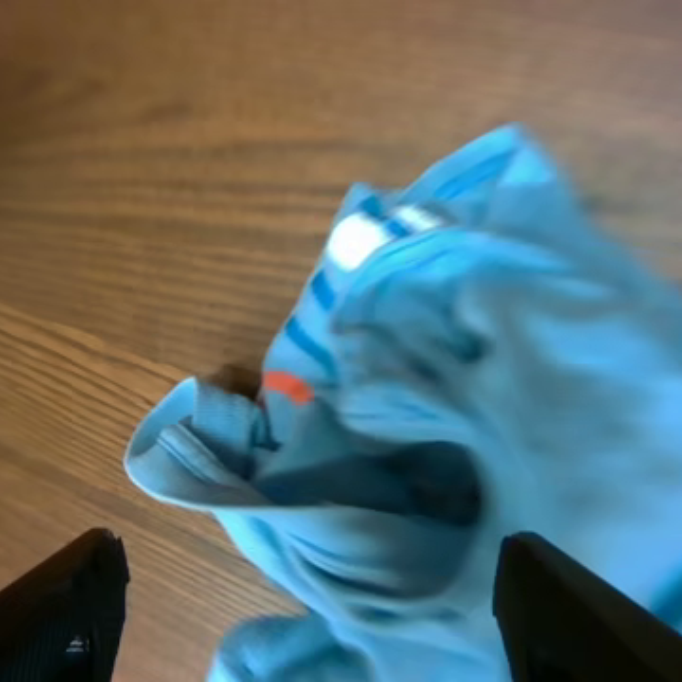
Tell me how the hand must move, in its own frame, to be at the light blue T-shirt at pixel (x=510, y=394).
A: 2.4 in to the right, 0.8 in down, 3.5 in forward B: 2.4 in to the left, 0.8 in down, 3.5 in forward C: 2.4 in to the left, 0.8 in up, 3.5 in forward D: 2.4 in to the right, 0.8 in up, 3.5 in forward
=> A
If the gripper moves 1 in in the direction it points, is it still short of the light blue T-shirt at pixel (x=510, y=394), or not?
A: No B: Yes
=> B
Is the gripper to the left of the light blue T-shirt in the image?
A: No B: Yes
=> B
